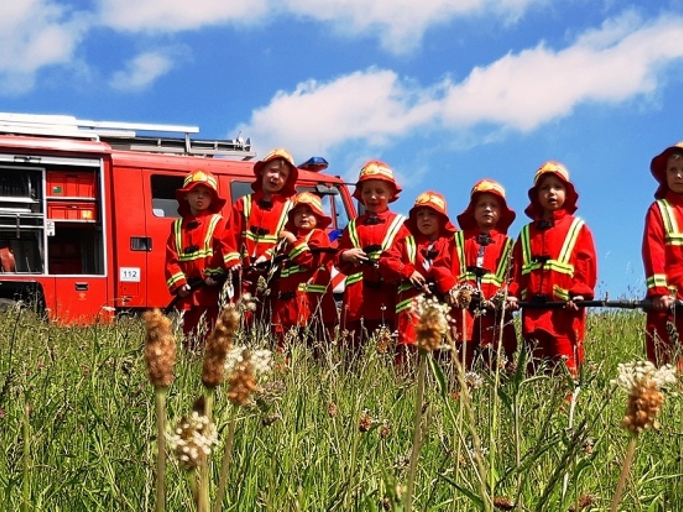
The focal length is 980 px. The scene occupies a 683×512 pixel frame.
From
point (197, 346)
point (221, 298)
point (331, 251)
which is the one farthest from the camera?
point (331, 251)

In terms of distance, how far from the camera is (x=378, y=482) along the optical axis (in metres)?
2.05

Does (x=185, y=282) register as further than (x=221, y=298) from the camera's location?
Yes

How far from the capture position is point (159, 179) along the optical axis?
12.8m

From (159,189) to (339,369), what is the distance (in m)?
9.27

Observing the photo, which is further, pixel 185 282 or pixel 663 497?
pixel 185 282

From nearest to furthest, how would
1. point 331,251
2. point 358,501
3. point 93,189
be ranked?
1. point 358,501
2. point 331,251
3. point 93,189

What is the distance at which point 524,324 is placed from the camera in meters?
5.58

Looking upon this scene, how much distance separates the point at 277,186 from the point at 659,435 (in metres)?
5.54

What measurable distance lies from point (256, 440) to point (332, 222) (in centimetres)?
951

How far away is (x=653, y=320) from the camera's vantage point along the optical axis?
18.1ft

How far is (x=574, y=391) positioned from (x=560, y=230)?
170 inches

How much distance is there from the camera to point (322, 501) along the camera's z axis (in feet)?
6.88

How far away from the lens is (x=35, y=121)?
1318 cm

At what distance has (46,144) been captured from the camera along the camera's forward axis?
1272 cm

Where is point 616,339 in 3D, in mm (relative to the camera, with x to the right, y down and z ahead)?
(2236, 680, 7957)

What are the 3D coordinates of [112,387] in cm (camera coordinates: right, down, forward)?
(-71, 41, 303)

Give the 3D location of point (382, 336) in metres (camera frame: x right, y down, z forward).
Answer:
(0.15, 0.29, 3.55)

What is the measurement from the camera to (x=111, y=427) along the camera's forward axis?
2.74 metres

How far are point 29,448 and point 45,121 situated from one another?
1183 centimetres

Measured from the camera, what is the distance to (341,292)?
1095cm

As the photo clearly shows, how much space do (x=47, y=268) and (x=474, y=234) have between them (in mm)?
7543
